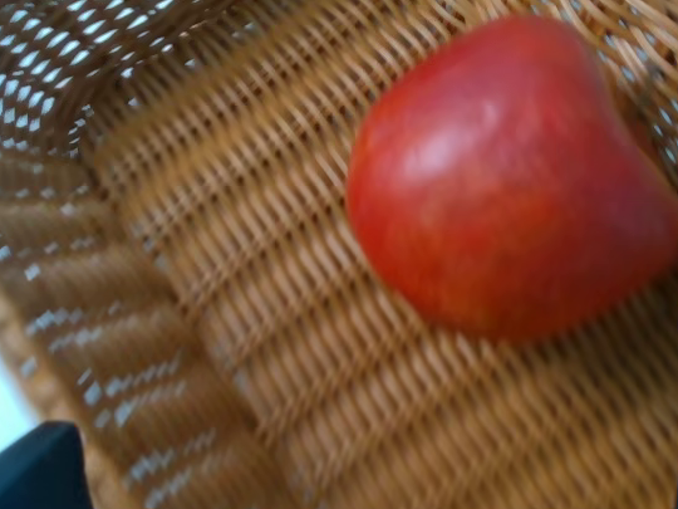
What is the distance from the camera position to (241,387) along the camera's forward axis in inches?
9.74

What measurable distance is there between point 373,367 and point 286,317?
0.033 metres

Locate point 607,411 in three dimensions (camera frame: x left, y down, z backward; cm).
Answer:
(-8.2, 4.8, -23.5)

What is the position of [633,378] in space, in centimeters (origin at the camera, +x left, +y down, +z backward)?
(-9.1, 3.8, -23.5)

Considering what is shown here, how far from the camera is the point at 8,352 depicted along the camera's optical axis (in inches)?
7.72

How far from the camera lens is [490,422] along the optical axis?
23.8 cm

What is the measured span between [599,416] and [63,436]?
0.175 meters

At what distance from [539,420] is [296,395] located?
3.00 inches

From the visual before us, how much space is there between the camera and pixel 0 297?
7.83 inches

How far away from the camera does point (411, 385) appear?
24.2 centimetres

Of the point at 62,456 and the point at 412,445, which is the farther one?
the point at 412,445

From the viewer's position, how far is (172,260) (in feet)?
0.841

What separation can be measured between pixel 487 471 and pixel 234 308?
0.313 feet

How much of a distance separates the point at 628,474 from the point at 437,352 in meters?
0.067

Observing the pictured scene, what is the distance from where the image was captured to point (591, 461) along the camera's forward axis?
0.233 metres

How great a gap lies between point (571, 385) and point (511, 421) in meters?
0.022

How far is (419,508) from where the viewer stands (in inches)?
9.29

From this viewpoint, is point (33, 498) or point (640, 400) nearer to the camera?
point (33, 498)

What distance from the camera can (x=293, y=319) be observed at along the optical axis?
0.818 ft

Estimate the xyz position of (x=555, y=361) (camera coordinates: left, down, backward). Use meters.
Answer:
(-0.068, 0.033, -0.239)

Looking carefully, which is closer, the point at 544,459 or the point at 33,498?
the point at 33,498
